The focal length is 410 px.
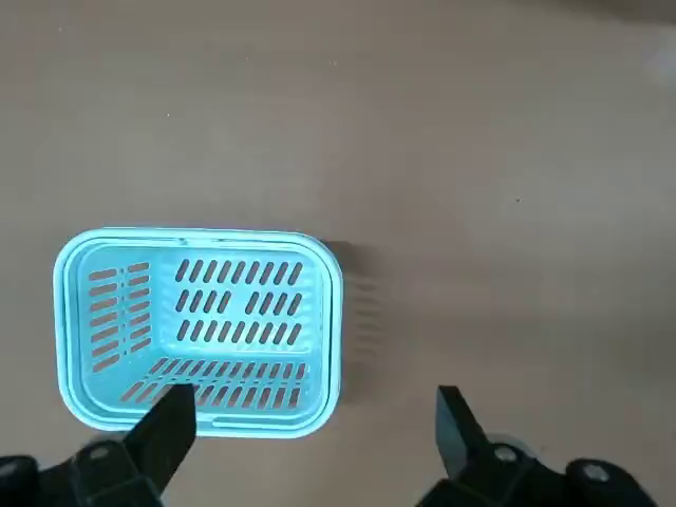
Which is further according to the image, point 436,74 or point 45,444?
point 45,444

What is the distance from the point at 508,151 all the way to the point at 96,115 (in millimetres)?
618

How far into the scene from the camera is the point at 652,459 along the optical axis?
2.119 feet

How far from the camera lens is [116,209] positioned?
0.626 metres

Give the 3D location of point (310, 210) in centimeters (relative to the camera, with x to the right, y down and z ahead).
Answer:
(-4.5, -7.3, 61.9)

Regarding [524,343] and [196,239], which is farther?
[524,343]

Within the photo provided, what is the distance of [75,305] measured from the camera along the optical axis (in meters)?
0.468

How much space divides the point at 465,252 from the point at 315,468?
420mm

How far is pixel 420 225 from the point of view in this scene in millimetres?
617

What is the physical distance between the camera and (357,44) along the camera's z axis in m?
0.591

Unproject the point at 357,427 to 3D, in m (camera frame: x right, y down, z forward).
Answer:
(0.028, 0.269, 0.653)

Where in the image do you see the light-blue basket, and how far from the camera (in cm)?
(200,329), 64.0 cm

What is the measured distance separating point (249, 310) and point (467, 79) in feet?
1.548

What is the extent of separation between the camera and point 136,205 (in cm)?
62.4

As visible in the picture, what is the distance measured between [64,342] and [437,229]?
0.506m

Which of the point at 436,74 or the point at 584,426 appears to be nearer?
the point at 436,74

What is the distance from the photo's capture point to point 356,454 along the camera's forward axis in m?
0.658

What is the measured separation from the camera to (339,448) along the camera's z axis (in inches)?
25.90
